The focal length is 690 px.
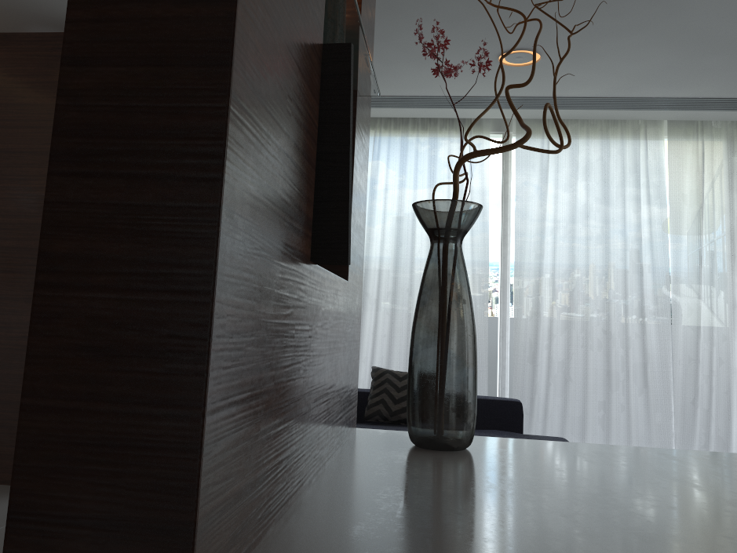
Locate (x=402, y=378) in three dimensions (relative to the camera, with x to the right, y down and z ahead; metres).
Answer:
(0.22, 0.66, 4.58)

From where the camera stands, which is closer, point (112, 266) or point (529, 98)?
point (112, 266)

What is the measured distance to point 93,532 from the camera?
385mm

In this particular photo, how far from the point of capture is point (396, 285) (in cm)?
530

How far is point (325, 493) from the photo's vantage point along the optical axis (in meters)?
0.68

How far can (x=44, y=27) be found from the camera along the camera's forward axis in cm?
389

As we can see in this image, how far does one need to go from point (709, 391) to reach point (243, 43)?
17.3ft

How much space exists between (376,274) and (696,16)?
2.84 meters

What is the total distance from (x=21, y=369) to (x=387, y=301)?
2.59 meters

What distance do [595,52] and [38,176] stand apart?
3.27 m

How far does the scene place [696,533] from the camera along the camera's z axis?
1.99ft

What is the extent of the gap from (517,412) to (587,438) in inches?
33.0

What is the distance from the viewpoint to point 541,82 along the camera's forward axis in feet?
14.6

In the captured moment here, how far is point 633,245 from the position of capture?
514 cm

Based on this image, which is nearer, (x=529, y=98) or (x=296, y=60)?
(x=296, y=60)

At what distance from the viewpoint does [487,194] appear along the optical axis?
5322 millimetres

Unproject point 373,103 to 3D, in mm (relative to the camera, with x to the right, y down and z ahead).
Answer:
(41, -1266, 5006)

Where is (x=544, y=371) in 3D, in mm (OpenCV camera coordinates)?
(1280, 687, 5143)

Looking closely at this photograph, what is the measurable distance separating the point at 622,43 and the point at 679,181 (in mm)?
1706

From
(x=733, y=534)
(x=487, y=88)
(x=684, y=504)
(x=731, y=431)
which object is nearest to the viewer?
(x=733, y=534)

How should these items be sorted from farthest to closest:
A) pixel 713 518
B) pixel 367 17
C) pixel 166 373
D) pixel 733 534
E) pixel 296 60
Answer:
pixel 367 17 > pixel 713 518 > pixel 733 534 > pixel 296 60 > pixel 166 373

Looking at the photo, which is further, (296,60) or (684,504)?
(684,504)

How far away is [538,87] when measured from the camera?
454cm
